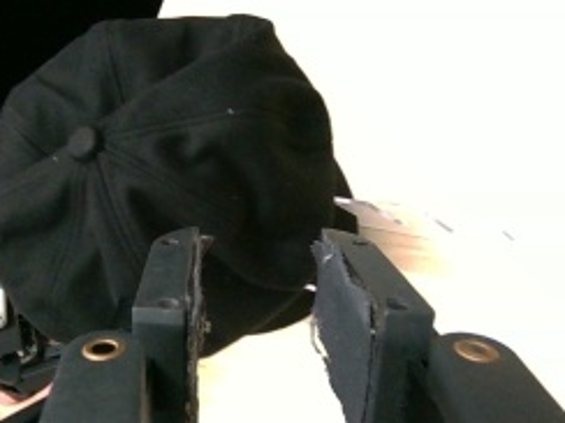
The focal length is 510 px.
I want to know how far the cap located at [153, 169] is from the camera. 21.8 centimetres
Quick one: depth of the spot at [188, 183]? 22.2 centimetres
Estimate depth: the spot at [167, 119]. 22.4 centimetres
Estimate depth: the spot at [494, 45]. 40.5 centimetres
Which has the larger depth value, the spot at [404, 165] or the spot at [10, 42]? the spot at [10, 42]
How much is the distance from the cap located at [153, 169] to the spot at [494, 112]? 27.3 centimetres
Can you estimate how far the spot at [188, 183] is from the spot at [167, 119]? 3.1 centimetres
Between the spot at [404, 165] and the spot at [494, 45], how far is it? 10.8 centimetres
